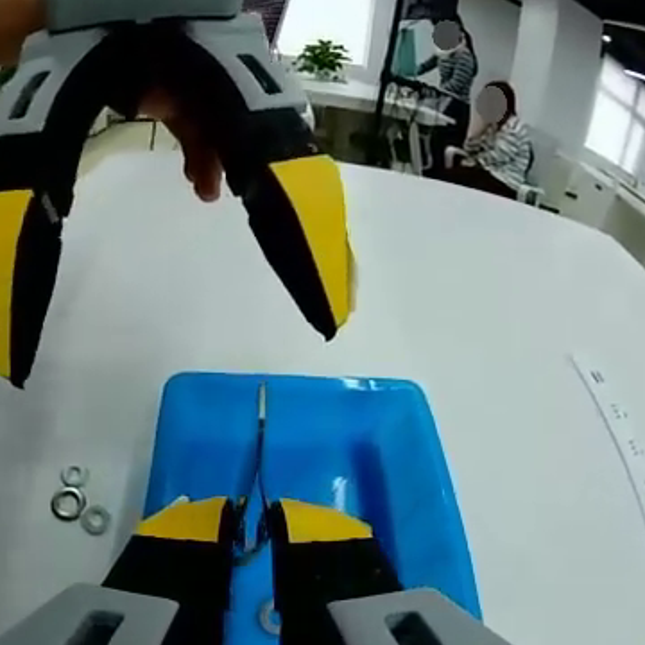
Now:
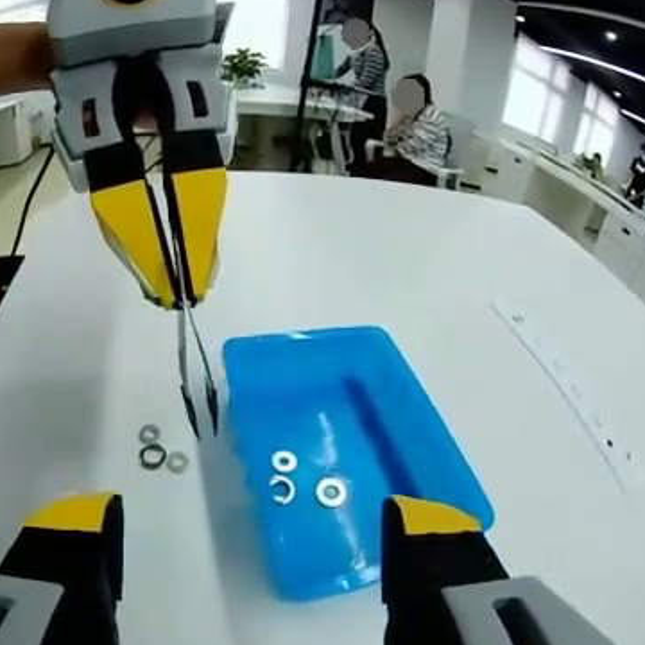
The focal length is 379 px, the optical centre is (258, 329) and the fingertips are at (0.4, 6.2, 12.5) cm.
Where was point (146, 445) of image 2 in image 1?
[67, 489]
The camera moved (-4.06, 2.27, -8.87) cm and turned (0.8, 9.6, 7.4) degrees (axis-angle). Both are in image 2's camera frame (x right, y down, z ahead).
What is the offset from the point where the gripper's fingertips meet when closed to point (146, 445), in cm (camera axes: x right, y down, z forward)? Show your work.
In image 1: (67, 489)
Lens distortion: too large to triangulate
Estimated depth: about 24.0 cm
Right of the camera: about -7.6 cm
Down from the camera: about 7.8 cm
From the fingertips = (right, down, depth) - fingertips = (-7.6, 7.8, 24.0) - (0.4, 6.2, 12.5) = (-8.0, 1.6, 11.5) cm
Between the fingers? no
